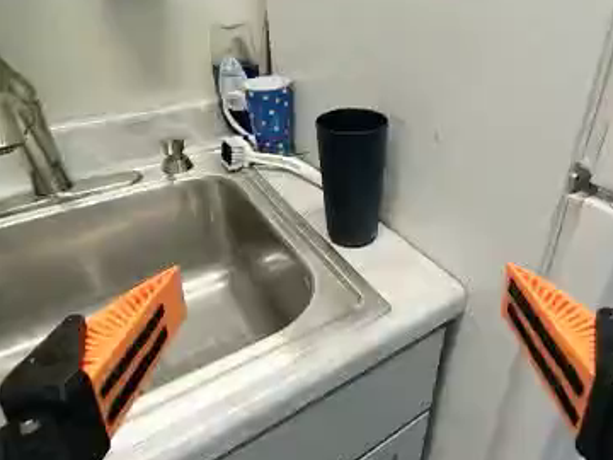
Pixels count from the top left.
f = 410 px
(1) When the metal faucet is moved to the black cup, does it go right or left in the photo?
Solution: right
(2) Is the black cup wider than a width of 20 cm?
Solution: No
(3) In the image, does the sink seen at (120, 237) appear up or down from the metal faucet?
Solution: down
(4) Across the image, toward the sink seen at (120, 237), which way does the black cup need to go? Left or right?
Solution: left
